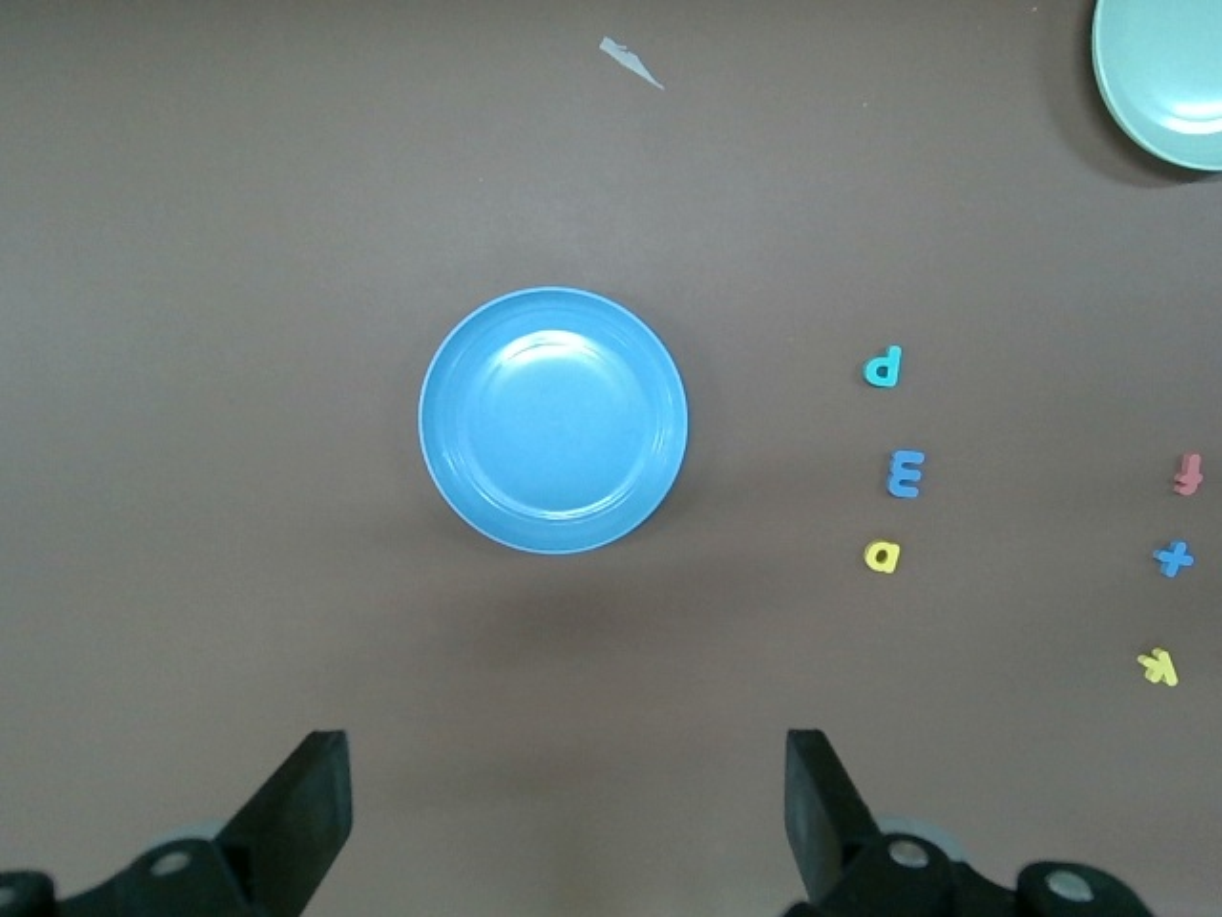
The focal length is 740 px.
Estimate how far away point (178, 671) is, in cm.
59.2
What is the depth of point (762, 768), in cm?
61.9
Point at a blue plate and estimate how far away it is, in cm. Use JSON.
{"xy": [552, 421], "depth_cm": 56.4}
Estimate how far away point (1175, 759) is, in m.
0.628
